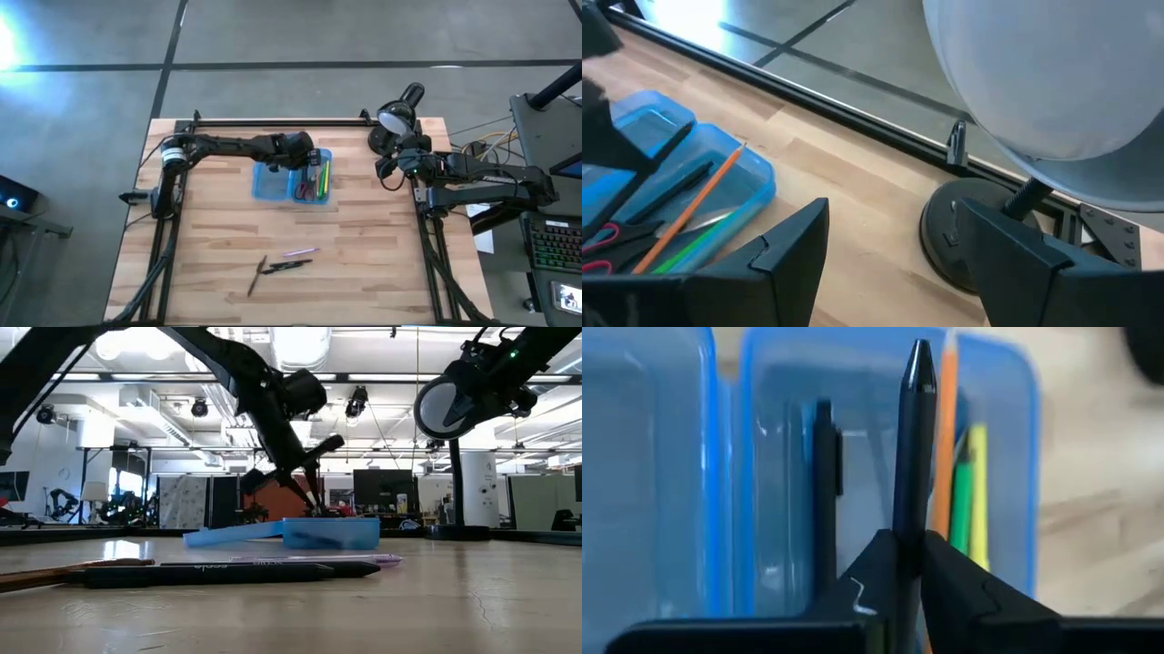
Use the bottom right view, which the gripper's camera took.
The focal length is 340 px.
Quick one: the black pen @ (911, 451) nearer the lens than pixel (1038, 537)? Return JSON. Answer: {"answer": true}
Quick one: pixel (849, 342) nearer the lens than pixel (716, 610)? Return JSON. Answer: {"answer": false}
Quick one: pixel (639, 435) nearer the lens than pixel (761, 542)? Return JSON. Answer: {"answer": true}
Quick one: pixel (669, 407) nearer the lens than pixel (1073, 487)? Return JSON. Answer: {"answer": true}
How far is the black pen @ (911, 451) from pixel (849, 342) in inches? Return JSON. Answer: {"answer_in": 4.2}
